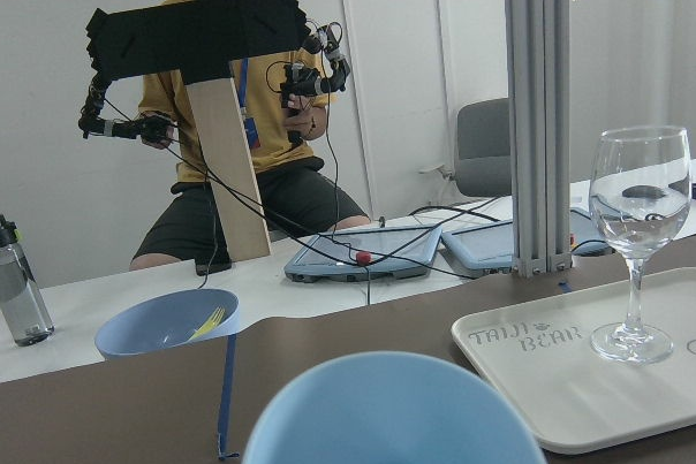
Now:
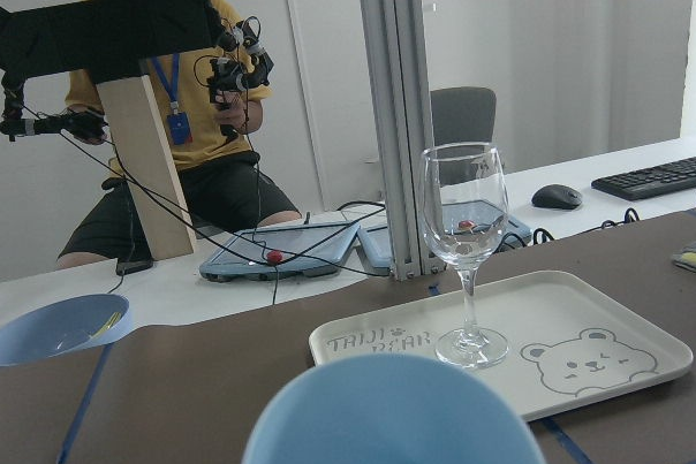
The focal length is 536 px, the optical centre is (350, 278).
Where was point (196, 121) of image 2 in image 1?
[263, 127]
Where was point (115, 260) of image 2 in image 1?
[193, 261]
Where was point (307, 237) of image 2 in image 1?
[389, 240]
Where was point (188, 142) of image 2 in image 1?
[256, 147]
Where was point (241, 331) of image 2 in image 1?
[368, 324]
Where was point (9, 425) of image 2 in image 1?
[153, 411]
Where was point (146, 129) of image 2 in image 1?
[232, 130]
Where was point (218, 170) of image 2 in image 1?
[286, 175]
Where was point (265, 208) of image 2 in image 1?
[341, 212]
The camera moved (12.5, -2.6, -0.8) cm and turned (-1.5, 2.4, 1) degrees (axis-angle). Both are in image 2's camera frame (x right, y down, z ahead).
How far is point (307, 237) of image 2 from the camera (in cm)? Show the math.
Same point in image 1: (389, 240)
Lens distortion: small
Without the rotation = (389, 240) rotated by (1.5, -2.4, -1) degrees = (366, 225)
Disparity in x = 366 - 307 = 59 px
Pixels from centre = 366 - 350 = 16 px
Depth = (focal length * move right - pixels from centre * move ahead) / disparity = (536 * 12.5 - 16 * (-0.8)) / 59 = (6700 - (-12.8)) / 59 = 6712.8 / 59 = 113.8 cm
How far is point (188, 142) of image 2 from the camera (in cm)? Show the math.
Same point in image 1: (256, 147)
Lens distortion: small
Without the rotation = (256, 147) rotated by (1.5, -2.4, -1) degrees = (230, 133)
Disparity in x = 230 - 188 = 42 px
Pixels from centre = 230 - 350 = -120 px
Depth = (focal length * move right - pixels from centre * move ahead) / disparity = (536 * 12.5 - (-120) * (-0.8)) / 42 = (6700 - 96) / 42 = 6604 / 42 = 157.2 cm
